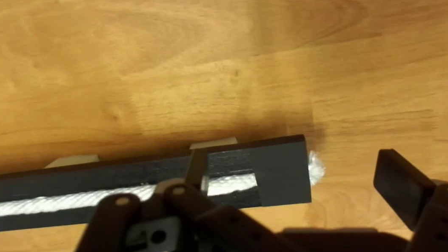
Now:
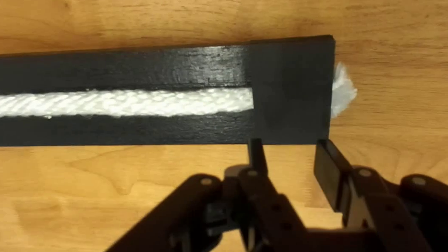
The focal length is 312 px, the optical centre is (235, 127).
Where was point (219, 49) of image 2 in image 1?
[229, 153]
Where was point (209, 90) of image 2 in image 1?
[226, 178]
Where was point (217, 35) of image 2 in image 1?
[225, 126]
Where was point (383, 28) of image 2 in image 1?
[343, 112]
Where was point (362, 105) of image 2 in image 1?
[337, 162]
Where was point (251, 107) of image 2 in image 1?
[255, 185]
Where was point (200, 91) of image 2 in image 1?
[220, 179]
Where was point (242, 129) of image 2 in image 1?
[252, 199]
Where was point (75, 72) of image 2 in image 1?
[133, 174]
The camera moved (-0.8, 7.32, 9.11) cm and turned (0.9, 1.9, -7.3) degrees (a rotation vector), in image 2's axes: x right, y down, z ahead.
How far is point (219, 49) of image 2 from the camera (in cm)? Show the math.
In image 1: (229, 153)
Lens distortion: small
Without the rotation = (229, 153) rotated by (-0.9, -1.9, 7.3) degrees = (215, 156)
Shift in y = 156 − 49 = 107 px
Pixels from centre = 156 − 127 = 29 px
Depth = (focal length × move down − pixels from centre × move ahead) / shift = (312 × 7.32 − 29 × 9.11) / 107 = (2283.84 − 264.19) / 107 = 2019.65 / 107 = 18.9 cm
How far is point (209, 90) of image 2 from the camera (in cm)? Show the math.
In image 1: (226, 178)
Lens distortion: small
Without the rotation = (226, 178) rotated by (-0.9, -1.9, 7.3) degrees = (209, 181)
Shift in y = 181 − 90 = 91 px
Pixels from centre = 181 − 127 = 54 px
Depth = (focal length × move down − pixels from centre × move ahead) / shift = (312 × 7.32 − 54 × 9.11) / 91 = (2283.84 − 491.94) / 91 = 1791.9 / 91 = 19.7 cm
